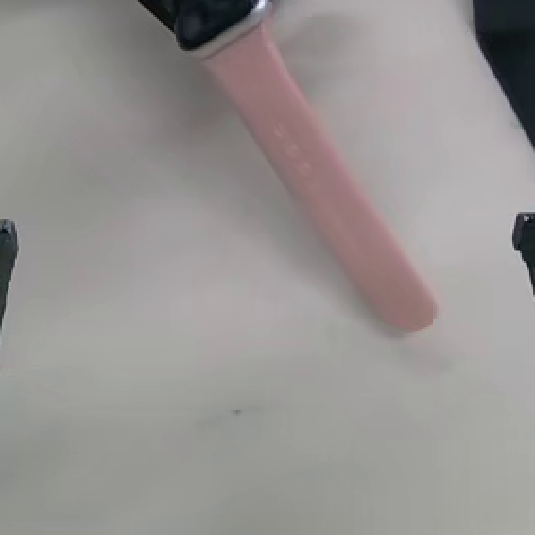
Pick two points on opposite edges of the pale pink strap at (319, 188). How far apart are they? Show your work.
Real span ~ 1.7 cm
Edge pixels: (299, 201), (350, 170)
Span in pixels = sqrt((350 - 299)**2 + (201 - 170)**2) = 60 px
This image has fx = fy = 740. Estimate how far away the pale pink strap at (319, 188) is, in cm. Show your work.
Distance from the camera = focal length * real span / span in pixels = 740 * 1.7 / 60 = 21.0 cm
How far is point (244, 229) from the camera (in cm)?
23.6
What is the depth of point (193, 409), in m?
0.20
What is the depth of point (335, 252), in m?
0.23
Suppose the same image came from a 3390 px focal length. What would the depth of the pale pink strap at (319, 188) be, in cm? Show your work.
Distance from the camera = focal length * real span / span in pixels = 3390 * 1.7 / 60 = 96.0 cm
